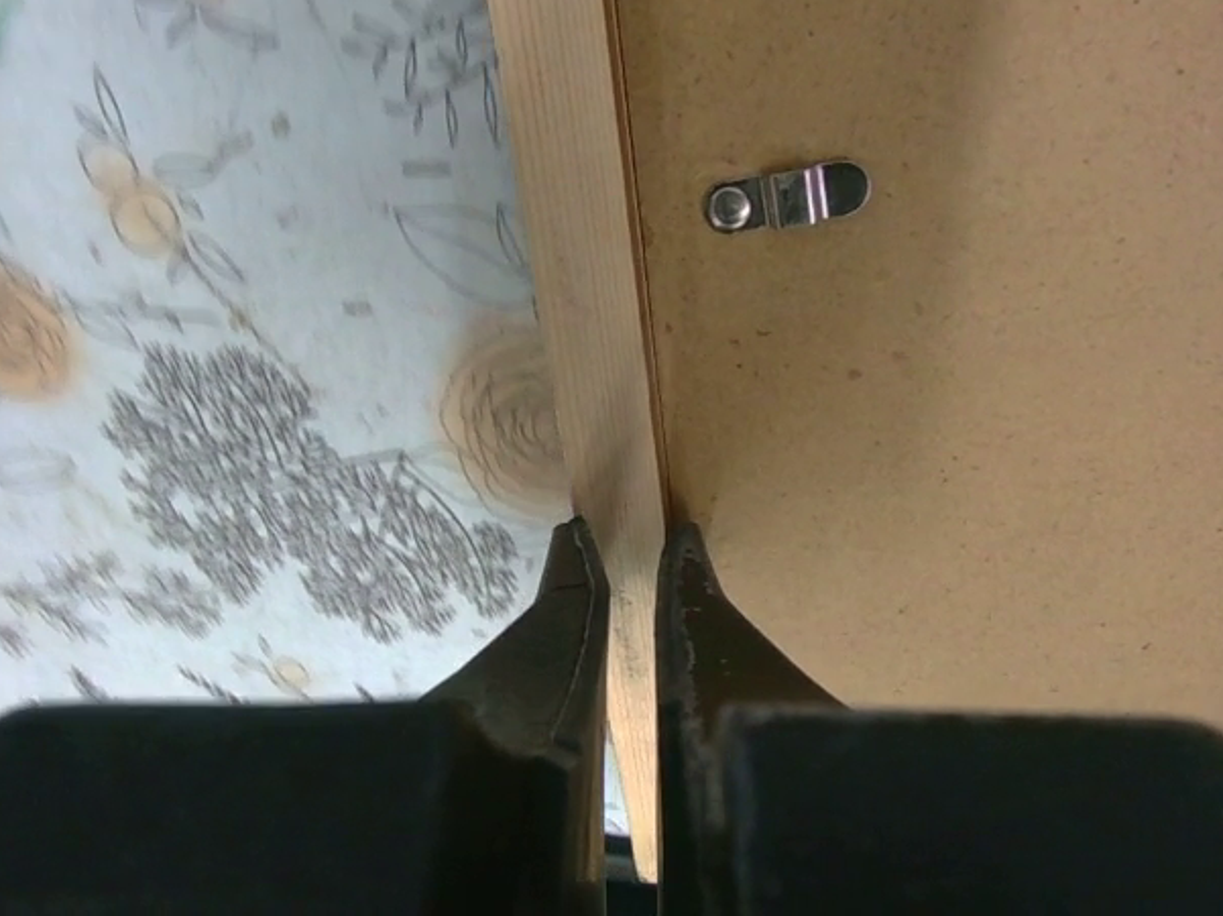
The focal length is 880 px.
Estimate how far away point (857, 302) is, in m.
0.136
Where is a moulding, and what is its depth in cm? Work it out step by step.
Pixel: (574, 245)
Edges: (557, 410), (660, 394)
Span in pixels = √((660 − 557)² + (410 − 394)²) = 104 px
Physical span ≈ 1.6 cm
Depth = focal length × physical span ÷ span in pixels = 880 × 1.6 ÷ 104 = 13.5 cm
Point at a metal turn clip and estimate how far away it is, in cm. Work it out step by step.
Pixel: (784, 198)
Edges: (705, 216), (869, 182)
Span in pixels = √((869 − 705)² + (216 − 182)²) = 167 px
Physical span ≈ 2.4 cm
Depth = focal length × physical span ÷ span in pixels = 880 × 2.4 ÷ 167 = 12.6 cm
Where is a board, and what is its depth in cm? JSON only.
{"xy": [1093, 448], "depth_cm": 14.3}
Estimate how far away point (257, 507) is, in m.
0.177
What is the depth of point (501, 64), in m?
0.115
